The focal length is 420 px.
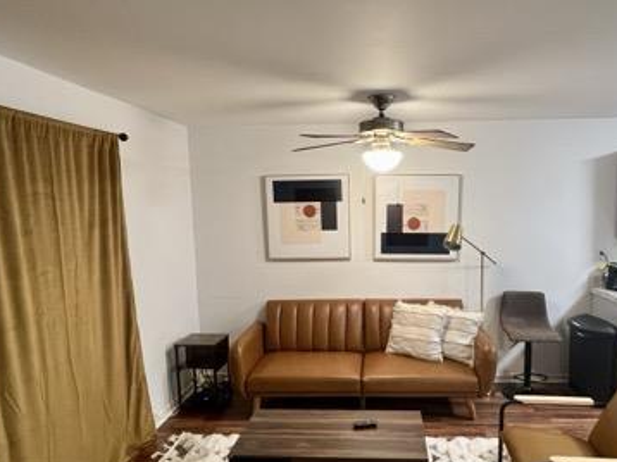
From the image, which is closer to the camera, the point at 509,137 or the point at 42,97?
the point at 42,97

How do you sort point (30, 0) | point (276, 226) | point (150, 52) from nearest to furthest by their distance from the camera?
point (30, 0) < point (150, 52) < point (276, 226)

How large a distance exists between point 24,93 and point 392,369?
288 centimetres

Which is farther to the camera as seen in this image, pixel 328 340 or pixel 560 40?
pixel 328 340

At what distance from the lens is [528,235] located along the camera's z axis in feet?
12.0

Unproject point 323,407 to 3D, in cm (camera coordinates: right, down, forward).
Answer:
(15, 152, 344)

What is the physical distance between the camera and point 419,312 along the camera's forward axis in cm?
347

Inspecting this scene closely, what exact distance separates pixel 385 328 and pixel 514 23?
2.66 metres

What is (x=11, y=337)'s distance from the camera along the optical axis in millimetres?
2088

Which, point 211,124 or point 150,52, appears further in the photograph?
point 211,124

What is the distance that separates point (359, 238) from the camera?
13.0 feet

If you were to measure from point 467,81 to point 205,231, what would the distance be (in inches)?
109

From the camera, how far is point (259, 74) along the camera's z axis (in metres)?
2.48

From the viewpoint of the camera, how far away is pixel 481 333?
3.20 meters

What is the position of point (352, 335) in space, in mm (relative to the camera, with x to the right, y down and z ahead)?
(434, 977, 3749)

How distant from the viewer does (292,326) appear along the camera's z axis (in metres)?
3.87

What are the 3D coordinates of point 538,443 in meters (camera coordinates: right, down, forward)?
(1.24, 1.14, 1.99)

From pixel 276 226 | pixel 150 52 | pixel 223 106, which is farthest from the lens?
pixel 276 226

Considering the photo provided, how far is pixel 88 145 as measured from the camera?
272 centimetres

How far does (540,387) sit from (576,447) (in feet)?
5.61

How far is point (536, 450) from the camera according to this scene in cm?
193

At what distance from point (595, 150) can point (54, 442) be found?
14.7 feet

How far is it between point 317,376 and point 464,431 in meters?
1.18
